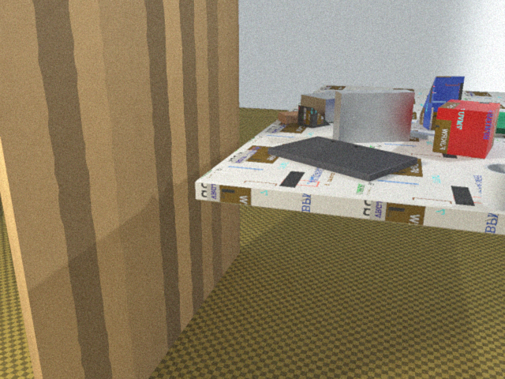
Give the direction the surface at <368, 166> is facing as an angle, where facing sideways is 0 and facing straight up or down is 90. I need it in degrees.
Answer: 90 deg
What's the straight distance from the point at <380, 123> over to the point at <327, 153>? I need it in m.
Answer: 0.17 meters
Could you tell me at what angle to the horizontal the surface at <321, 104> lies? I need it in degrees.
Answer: 90 deg
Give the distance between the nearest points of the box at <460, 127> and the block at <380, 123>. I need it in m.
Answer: 0.05 meters
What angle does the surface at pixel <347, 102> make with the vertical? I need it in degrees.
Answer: 0 deg
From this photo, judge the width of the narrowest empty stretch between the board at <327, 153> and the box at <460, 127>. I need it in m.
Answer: 0.09 meters
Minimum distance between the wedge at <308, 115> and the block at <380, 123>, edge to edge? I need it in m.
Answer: 0.10 meters
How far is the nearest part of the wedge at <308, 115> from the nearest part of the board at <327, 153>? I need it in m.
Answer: 0.12 meters
